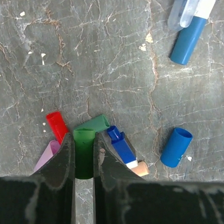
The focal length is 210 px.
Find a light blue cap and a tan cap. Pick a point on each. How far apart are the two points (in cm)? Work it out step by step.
Light blue cap: pixel (176, 147), depth ≈ 16.6 cm
Tan cap: pixel (141, 168), depth ≈ 18.6 cm
Gap across the image ≈ 3.2 cm
Depth gap = 18.6 − 16.6 = 2.0 cm
Total distance = √(gap across the image² + depth gap²) = √(3.2² + 2.0²) = 3.8 cm
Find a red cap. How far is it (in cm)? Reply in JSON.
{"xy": [56, 126], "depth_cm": 17.8}
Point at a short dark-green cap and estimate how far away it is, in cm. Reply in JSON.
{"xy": [84, 156], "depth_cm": 11.3}
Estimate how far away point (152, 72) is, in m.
0.156
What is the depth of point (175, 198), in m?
0.033
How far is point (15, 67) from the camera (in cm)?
16.7
